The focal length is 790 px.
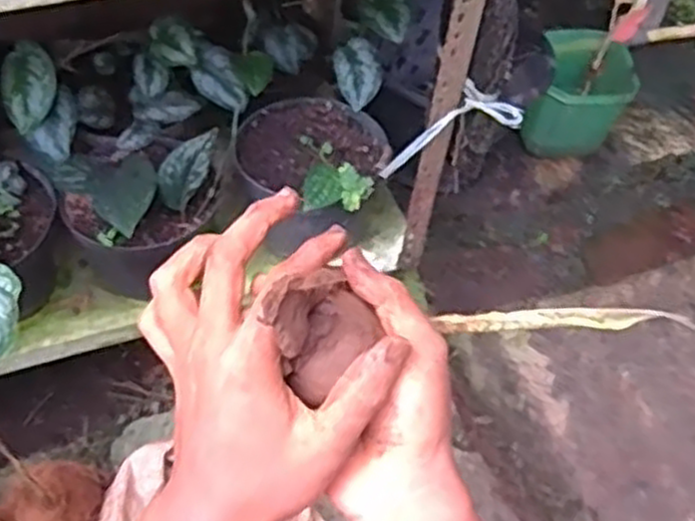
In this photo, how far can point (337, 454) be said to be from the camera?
14.15 inches

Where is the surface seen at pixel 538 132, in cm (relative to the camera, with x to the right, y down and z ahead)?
(30.5, -20.1, 129.4)

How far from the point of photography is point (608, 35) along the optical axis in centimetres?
132.8

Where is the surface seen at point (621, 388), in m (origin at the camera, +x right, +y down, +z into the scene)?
(0.372, 0.176, 1.079)

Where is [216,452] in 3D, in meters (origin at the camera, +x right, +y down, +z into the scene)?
(-0.062, 0.091, 0.363)

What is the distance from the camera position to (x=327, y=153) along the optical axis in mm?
915

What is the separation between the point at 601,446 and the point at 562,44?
0.667 meters

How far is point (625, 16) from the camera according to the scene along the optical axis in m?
1.322

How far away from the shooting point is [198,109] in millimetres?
933

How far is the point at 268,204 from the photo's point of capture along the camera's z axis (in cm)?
39.8

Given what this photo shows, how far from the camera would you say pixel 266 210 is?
1.301 feet

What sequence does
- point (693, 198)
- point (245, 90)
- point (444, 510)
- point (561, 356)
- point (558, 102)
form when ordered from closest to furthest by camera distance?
point (444, 510)
point (245, 90)
point (561, 356)
point (558, 102)
point (693, 198)

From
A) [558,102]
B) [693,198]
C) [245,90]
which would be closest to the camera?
[245,90]

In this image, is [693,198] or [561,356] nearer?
[561,356]

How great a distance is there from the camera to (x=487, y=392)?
112.2 cm

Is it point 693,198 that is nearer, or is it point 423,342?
point 423,342

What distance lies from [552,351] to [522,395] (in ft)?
0.264

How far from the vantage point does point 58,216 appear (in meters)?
0.836

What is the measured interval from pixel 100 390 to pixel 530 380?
57.0 cm

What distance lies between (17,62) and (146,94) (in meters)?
0.142

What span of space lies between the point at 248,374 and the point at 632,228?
51.67 inches

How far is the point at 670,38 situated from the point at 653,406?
2.526 feet
